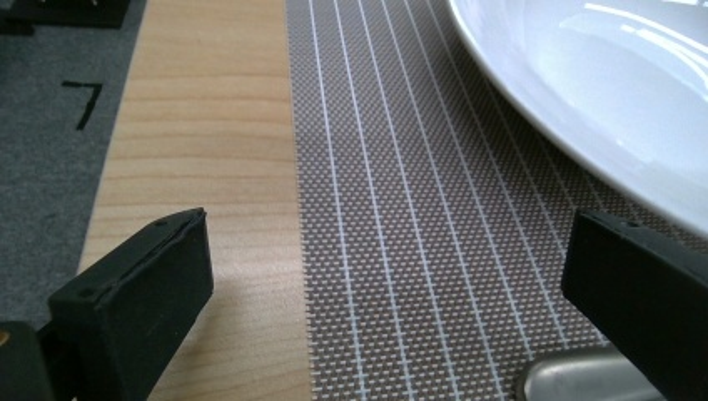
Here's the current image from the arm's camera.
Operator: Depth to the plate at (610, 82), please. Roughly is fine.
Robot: 17 centimeters
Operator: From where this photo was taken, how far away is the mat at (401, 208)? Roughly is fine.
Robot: 13 centimeters
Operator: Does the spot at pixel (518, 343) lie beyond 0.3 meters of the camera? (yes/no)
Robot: no
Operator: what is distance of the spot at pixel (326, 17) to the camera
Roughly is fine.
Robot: 18 centimeters
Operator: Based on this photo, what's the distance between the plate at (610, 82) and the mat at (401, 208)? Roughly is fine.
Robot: 13 centimeters
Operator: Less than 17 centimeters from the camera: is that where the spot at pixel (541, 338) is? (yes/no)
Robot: yes
